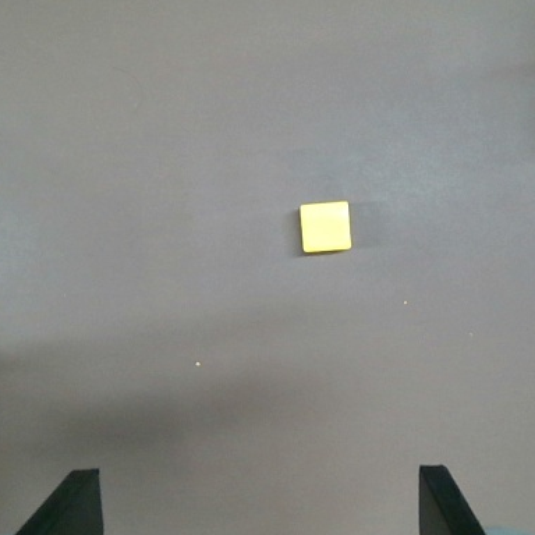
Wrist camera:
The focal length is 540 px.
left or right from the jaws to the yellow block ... right
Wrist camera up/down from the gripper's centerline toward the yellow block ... up
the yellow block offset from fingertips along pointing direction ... 40.9 centimeters
